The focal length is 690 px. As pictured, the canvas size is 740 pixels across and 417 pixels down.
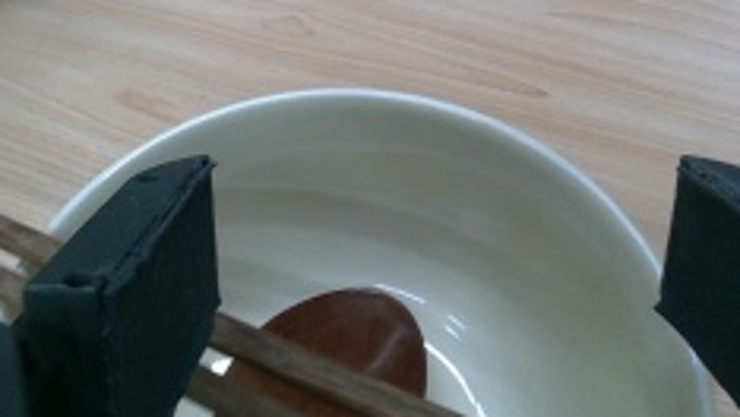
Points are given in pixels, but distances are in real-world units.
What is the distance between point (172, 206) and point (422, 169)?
84 mm

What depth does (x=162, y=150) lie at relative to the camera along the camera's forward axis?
141mm

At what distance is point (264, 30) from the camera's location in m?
0.265

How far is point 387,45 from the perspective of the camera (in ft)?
0.857

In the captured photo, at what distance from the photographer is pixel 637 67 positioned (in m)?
0.256

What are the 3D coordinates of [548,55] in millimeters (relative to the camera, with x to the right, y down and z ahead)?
(69, -59, 260)

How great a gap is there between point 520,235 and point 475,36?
0.135 m

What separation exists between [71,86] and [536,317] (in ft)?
0.603

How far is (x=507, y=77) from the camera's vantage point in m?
0.251

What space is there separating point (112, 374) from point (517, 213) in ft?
0.337

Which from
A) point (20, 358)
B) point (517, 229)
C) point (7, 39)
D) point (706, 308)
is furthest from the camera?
point (7, 39)

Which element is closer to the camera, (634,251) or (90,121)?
(634,251)

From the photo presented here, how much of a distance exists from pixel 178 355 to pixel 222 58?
19.1 centimetres

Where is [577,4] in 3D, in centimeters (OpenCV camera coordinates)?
(8.6, -8.5, 27.8)

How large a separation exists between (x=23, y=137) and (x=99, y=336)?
194 millimetres

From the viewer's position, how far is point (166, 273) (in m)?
0.077

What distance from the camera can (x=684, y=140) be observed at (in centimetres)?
23.5

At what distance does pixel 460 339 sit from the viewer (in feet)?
0.568

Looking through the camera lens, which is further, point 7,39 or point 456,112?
point 7,39

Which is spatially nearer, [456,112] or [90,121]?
[456,112]

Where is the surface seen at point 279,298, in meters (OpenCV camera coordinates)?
(-0.022, 0.022, 0.174)

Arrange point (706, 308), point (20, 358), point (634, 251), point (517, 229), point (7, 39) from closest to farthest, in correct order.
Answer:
point (20, 358)
point (706, 308)
point (634, 251)
point (517, 229)
point (7, 39)

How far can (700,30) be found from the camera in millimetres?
269
